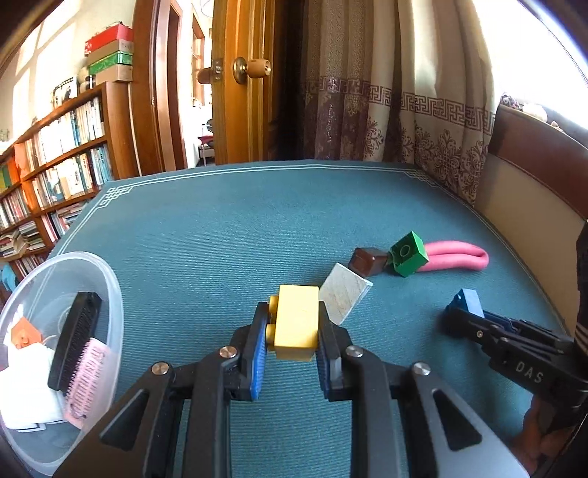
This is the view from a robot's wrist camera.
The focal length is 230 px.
the teal desk seen at (228, 228) z distance from camera = 10.1 inches.
pixel of the wooden door = (239, 96)
yellow brick (x, y) = (296, 320)
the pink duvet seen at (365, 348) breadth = Pink duvet not visible.
